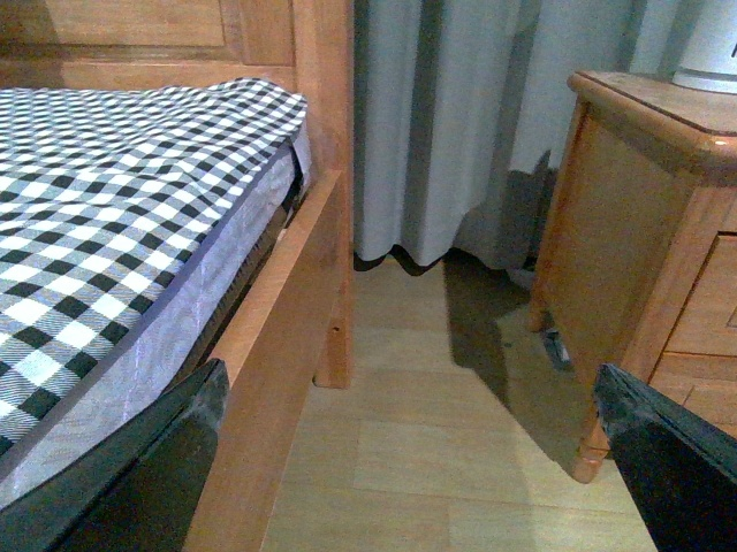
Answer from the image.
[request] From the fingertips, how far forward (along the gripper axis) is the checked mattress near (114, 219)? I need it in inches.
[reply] about 6.0 in
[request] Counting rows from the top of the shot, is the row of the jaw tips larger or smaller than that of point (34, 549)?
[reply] smaller
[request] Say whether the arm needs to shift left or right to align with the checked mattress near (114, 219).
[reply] left
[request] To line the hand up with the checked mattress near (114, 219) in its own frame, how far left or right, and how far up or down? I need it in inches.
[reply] 5.7 in left, 0.9 in down
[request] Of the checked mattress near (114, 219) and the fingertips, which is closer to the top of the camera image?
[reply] the checked mattress near (114, 219)
